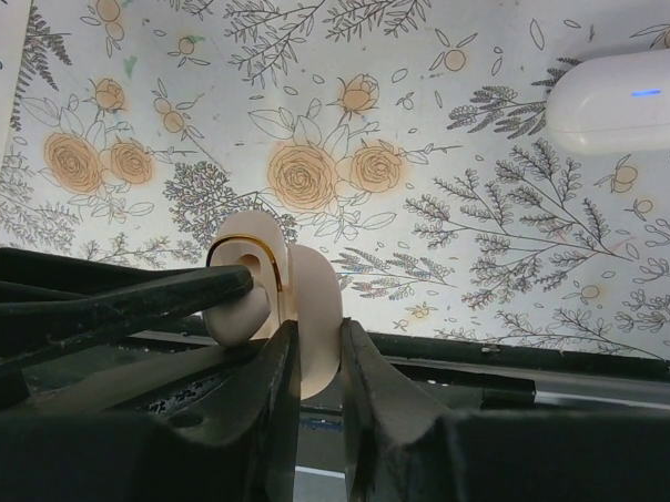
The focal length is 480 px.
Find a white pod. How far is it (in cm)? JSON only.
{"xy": [641, 100], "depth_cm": 18.9}
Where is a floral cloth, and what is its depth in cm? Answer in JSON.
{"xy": [514, 223], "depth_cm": 25.5}
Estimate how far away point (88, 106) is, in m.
0.27
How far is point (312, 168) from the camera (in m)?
0.26
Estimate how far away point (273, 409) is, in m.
0.08
